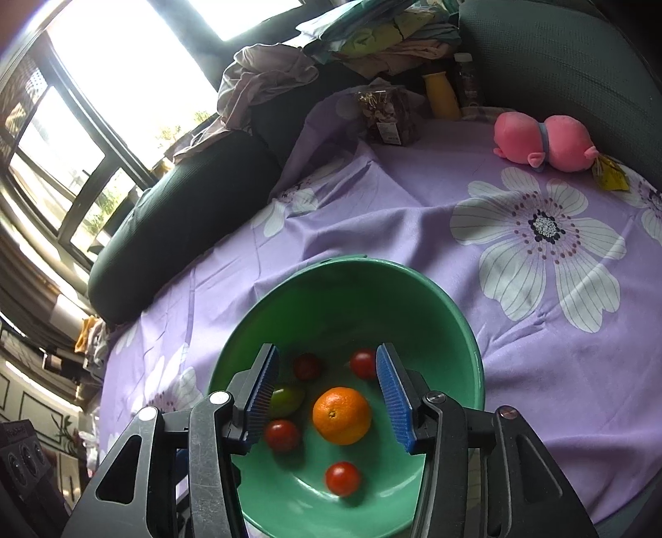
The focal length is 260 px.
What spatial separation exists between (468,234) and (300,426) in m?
0.260

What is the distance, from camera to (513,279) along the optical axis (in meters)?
0.200

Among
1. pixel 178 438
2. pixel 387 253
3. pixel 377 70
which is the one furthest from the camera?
pixel 377 70

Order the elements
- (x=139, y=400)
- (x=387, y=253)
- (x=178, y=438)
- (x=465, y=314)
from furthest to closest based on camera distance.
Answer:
(x=139, y=400)
(x=387, y=253)
(x=465, y=314)
(x=178, y=438)

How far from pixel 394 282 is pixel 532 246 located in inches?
7.02

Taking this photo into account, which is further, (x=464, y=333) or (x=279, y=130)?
(x=279, y=130)

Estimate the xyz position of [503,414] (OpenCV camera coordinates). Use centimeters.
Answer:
(5.8, 4.4, 6.3)

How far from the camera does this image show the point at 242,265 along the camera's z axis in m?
0.420

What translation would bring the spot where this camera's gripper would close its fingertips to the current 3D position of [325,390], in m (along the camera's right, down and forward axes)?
(-0.006, 0.061, 0.091)

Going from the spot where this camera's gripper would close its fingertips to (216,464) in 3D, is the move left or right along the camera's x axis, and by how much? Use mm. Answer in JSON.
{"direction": "left", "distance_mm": 29}

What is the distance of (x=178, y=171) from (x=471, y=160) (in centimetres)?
64.4

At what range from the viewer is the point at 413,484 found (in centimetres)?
13.1

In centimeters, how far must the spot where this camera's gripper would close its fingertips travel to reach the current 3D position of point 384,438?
10.3

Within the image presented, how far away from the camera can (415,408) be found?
71mm

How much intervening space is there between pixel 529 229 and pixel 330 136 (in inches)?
16.43

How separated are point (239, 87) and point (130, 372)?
2.252 feet

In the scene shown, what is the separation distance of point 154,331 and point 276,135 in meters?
0.509

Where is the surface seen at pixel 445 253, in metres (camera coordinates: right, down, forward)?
(0.122, -0.032, 0.250)

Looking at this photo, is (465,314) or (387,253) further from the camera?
(387,253)

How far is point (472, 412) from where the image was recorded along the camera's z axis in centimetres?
7.2

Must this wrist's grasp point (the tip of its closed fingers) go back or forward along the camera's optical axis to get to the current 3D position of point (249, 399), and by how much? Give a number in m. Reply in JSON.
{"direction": "back", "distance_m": 0.052}

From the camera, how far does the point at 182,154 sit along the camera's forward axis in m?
0.509

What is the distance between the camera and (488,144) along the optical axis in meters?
0.332

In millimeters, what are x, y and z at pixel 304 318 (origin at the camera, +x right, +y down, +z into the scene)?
(-24, 32, 234)

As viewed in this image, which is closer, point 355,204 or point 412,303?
point 412,303

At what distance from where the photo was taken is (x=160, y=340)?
42.5cm

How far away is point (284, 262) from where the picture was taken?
36.0 cm
